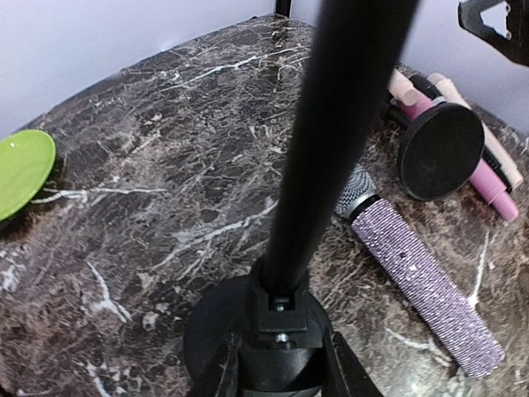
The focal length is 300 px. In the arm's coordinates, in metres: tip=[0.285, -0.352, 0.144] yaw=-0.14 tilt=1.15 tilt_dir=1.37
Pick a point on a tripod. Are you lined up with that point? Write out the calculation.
Tripod: pixel (260, 338)
Where the gripper would land if it went straight down: (282, 346)
Error right in the picture ≈ -0.009 m
Error up in the picture ≈ 0.000 m
Picture right, in the arm's axes = (cos(yaw), sin(yaw)) = (cos(-0.14), sin(-0.14)) = (0.990, -0.140)
Picture up, in the arm's axes = (-sin(yaw), cos(yaw)) = (0.140, 0.990)
Move = error right · picture right + error up · picture up = -0.009 · (0.990, -0.140) + 0.000 · (0.140, 0.990) = (-0.009, 0.001) m
Target = tip + move = (0.285, -0.352) + (-0.009, 0.001) = (0.276, -0.351) m
Distance to move = √((-0.009)² + 0.001²) = 0.009 m
Lined up (within 0.02 m)? 0.009 < 0.02, so yes
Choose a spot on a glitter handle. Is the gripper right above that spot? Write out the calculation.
Glitter handle: pixel (382, 229)
Where the gripper would land if it went straight down: (282, 346)
Error right in the picture ≈ 0.097 m
Error up in the picture ≈ 0.112 m
Picture right, in the arm's axes = (cos(yaw), sin(yaw)) = (cos(-0.14), sin(-0.14)) = (0.990, -0.140)
Picture up, in the arm's axes = (-sin(yaw), cos(yaw)) = (0.140, 0.990)
Move = error right · picture right + error up · picture up = 0.097 · (0.990, -0.140) + 0.112 · (0.140, 0.990) = (0.112, 0.097) m
Target = tip + move = (0.285, -0.352) + (0.112, 0.097) = (0.397, -0.255) m
Distance to move = √(0.112² + 0.097²) = 0.148 m
Lined up (within 0.02 m)? 0.148 ≥ 0.02, so no
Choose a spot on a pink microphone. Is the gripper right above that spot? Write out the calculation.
Pink microphone: pixel (486, 182)
Where the gripper would land if it went straight down: (282, 346)
Error right in the picture ≈ 0.271 m
Error up in the picture ≈ 0.189 m
Picture right, in the arm's axes = (cos(yaw), sin(yaw)) = (cos(-0.14), sin(-0.14)) = (0.990, -0.140)
Picture up, in the arm's axes = (-sin(yaw), cos(yaw)) = (0.140, 0.990)
Move = error right · picture right + error up · picture up = 0.271 · (0.990, -0.140) + 0.189 · (0.140, 0.990) = (0.295, 0.149) m
Target = tip + move = (0.285, -0.352) + (0.295, 0.149) = (0.580, -0.203) m
Distance to move = √(0.295² + 0.149²) = 0.330 m
Lined up (within 0.02 m)? 0.330 ≥ 0.02, so no
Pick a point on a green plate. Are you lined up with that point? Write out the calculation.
Green plate: pixel (28, 152)
Where the gripper would land if it went straight down: (282, 346)
Error right in the picture ≈ -0.308 m
Error up in the picture ≈ 0.210 m
Picture right, in the arm's axes = (cos(yaw), sin(yaw)) = (cos(-0.14), sin(-0.14)) = (0.990, -0.140)
Picture up, in the arm's axes = (-sin(yaw), cos(yaw)) = (0.140, 0.990)
Move = error right · picture right + error up · picture up = -0.308 · (0.990, -0.140) + 0.210 · (0.140, 0.990) = (-0.276, 0.251) m
Target = tip + move = (0.285, -0.352) + (-0.276, 0.251) = (0.009, -0.101) m
Distance to move = √((-0.276)² + 0.251²) = 0.373 m
Lined up (within 0.02 m)? 0.373 ≥ 0.02, so no
